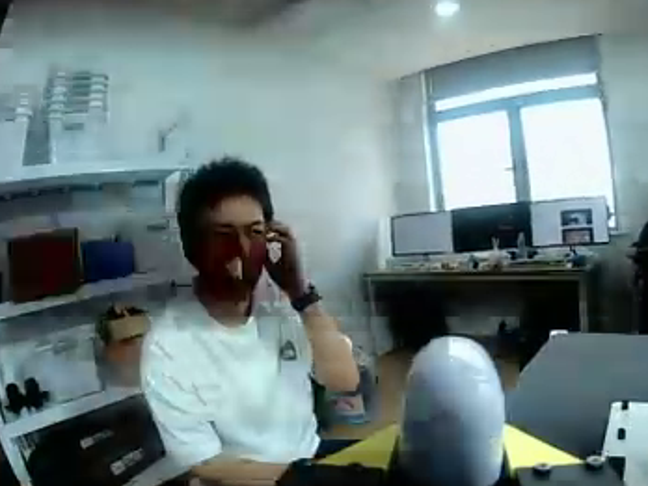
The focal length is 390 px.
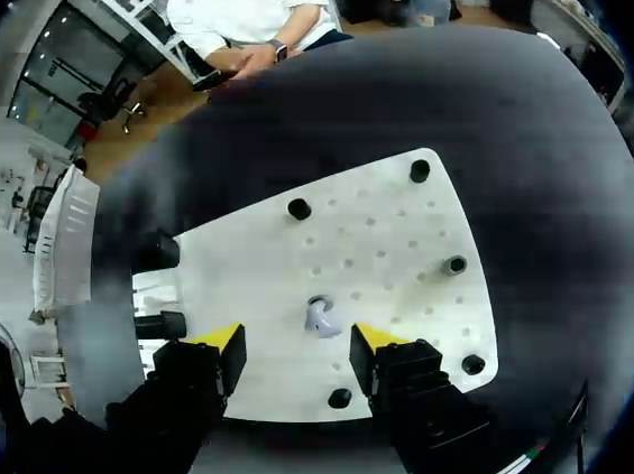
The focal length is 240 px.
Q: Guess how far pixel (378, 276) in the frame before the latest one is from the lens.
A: About 3.04 m
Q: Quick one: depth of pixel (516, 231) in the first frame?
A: About 2.59 m
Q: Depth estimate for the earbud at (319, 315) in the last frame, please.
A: About 0.11 m
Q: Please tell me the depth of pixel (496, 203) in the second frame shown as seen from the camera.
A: About 0.13 m
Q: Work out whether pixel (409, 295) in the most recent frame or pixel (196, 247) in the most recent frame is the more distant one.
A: Pixel (196, 247) in the most recent frame
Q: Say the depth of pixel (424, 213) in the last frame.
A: About 0.13 m
